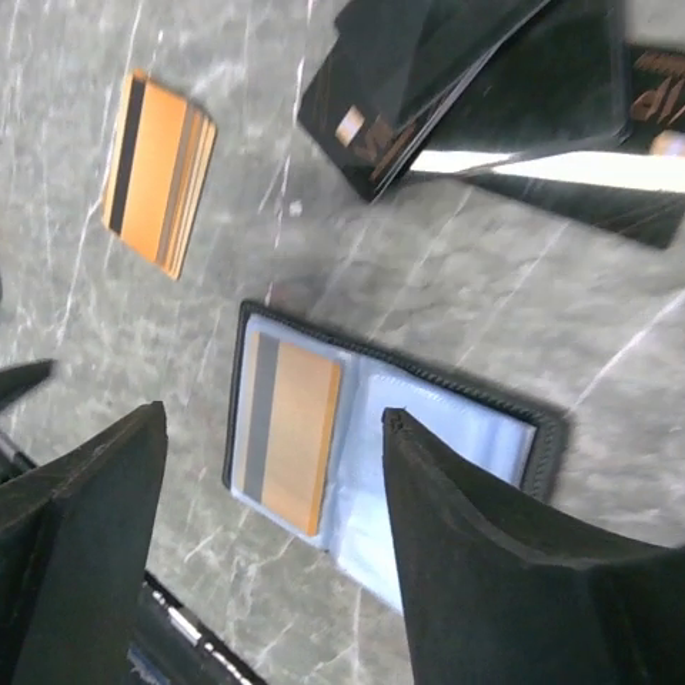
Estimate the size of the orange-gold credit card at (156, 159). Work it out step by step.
Real size ≈ 8.6 cm
Endpoints: (134, 249), (174, 93)
Size in pixels = √((174 − 134)² + (249 − 93)²) = 161 px
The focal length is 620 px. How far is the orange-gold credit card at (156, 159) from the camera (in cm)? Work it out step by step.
Distance = focal length × real size ÷ size in pixels = 620 × 8.6 ÷ 161 = 33.1 cm
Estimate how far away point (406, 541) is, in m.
0.113
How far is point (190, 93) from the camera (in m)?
0.308
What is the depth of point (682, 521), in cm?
18.8
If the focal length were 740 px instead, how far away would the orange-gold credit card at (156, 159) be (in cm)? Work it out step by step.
Distance = focal length × real size ÷ size in pixels = 740 × 8.6 ÷ 161 = 39.5 cm
